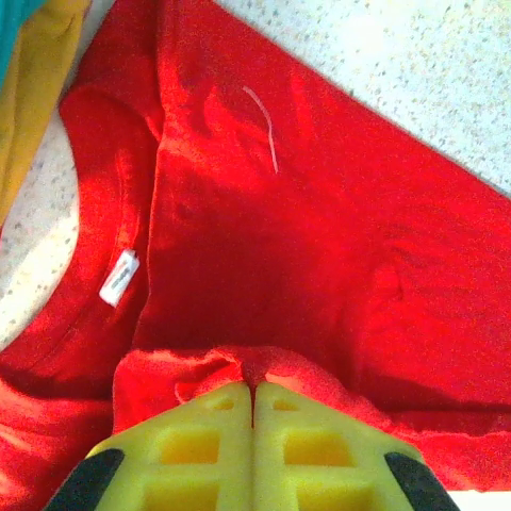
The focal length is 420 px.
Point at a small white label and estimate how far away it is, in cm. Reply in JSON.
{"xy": [127, 265], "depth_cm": 21.4}
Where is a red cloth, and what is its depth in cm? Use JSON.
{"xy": [361, 277], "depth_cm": 28.5}
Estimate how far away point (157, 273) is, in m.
0.22
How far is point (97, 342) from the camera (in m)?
0.22
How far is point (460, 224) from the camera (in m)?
0.31
